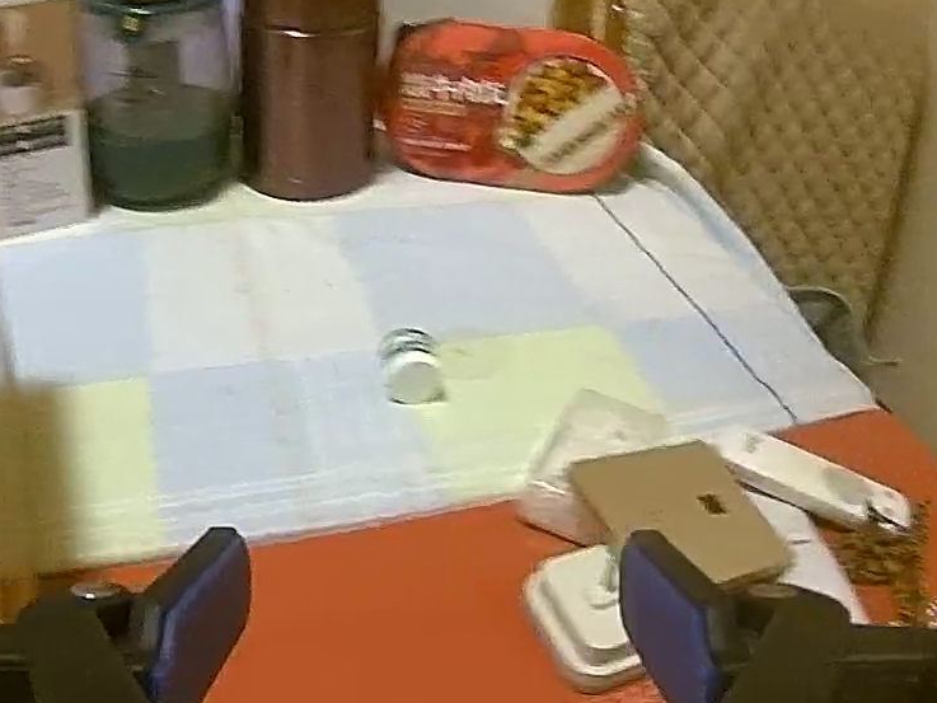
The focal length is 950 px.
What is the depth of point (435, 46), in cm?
74.5
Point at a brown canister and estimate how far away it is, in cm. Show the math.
Location: (312, 69)
Endpoints: (241, 61), (378, 65)
Size in pixels = sqrt((378 - 241)**2 + (65 - 61)**2) = 137 px
Actual size ~ 10.6 cm
Distance from the camera = focal length * actual size / size in pixels = 950 * 10.6 / 137 = 73.5 cm
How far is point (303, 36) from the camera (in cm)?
67.4
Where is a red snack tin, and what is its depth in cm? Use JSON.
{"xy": [515, 107], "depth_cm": 75.4}
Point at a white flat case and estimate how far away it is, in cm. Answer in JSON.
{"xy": [579, 628], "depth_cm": 38.6}
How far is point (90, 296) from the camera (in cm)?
60.4
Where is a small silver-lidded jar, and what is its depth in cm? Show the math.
Location: (413, 368)
Endpoints: (403, 328), (418, 405)
Size in pixels = sqrt((418 - 403)**2 + (405 - 328)**2) = 78 px
Actual size ~ 4.5 cm
Distance from the camera = focal length * actual size / size in pixels = 950 * 4.5 / 78 = 54.8 cm
